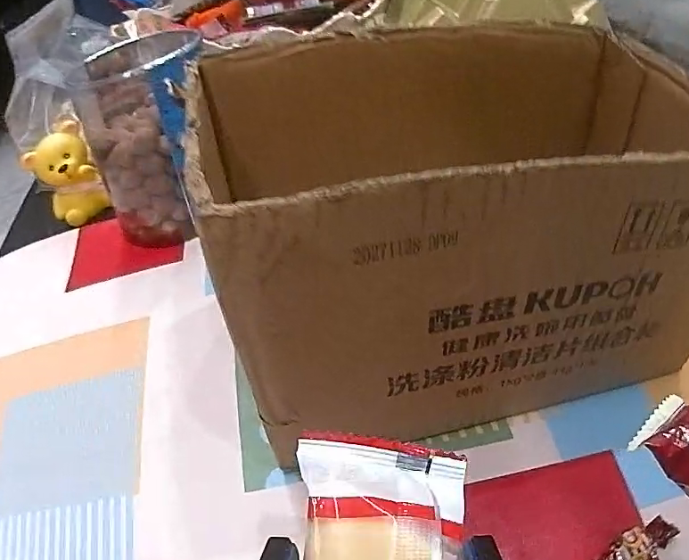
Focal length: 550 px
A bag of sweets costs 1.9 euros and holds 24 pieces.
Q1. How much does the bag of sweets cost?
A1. 1.9 euros

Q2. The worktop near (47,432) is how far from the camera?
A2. 28.4 cm.

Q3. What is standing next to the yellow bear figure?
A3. A clear container full of small brownish pieces is next to the bear.

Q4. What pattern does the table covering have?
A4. Coloured squares and rectangles, some striped

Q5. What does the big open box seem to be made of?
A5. It seems to be made of brown cardboard.

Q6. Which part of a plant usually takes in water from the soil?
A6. The roots

